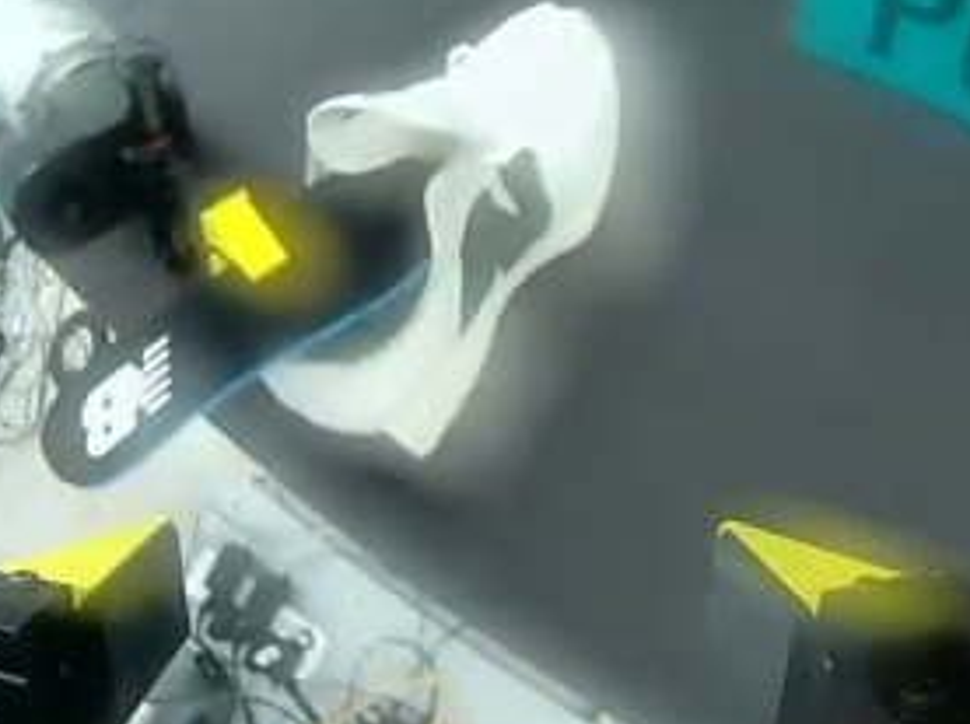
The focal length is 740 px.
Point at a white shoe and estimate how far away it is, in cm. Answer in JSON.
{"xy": [523, 110], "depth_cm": 38.6}
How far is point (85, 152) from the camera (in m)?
0.346
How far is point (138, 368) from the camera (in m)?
0.298
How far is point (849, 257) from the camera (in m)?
0.370
